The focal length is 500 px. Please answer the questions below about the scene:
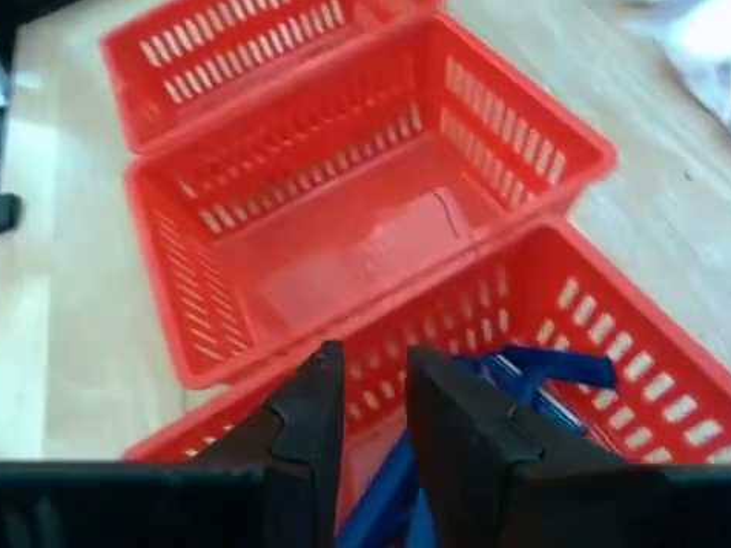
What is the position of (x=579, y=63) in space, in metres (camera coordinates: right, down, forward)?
(0.108, -0.107, 0.261)

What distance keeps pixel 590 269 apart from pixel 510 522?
0.329ft

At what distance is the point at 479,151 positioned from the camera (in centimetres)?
22.2

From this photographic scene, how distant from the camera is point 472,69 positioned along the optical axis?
203mm

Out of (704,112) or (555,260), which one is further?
(704,112)

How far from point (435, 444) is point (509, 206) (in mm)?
151

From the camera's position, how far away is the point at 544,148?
182mm

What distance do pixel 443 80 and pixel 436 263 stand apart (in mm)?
112

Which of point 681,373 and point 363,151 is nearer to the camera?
point 681,373

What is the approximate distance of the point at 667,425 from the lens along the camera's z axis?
14.3 centimetres

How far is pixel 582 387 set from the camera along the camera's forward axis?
16.9cm

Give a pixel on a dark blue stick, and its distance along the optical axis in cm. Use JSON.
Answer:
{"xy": [529, 366], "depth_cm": 17.7}

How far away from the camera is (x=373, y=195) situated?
0.788 feet

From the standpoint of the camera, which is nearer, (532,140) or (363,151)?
(532,140)

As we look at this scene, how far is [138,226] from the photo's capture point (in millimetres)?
182

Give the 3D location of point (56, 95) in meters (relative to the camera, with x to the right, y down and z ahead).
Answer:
(-0.221, -0.128, 0.337)

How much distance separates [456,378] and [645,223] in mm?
163

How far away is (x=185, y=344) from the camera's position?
153mm
